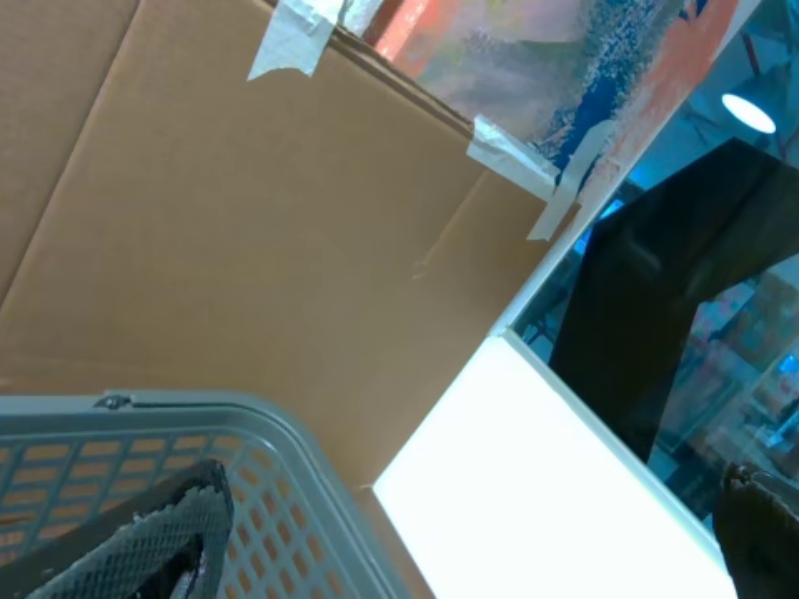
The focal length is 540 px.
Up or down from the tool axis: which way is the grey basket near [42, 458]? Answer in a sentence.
In the gripper frame, pointing straight at the grey basket near [42, 458] requires the gripper to move down.
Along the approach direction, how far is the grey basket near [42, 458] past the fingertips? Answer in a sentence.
Along the tool axis, the grey basket near [42, 458] sits beyond the tool tip by 9.0 in.
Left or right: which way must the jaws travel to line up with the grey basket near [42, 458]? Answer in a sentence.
The grey basket near [42, 458] is positioned to the gripper's left.
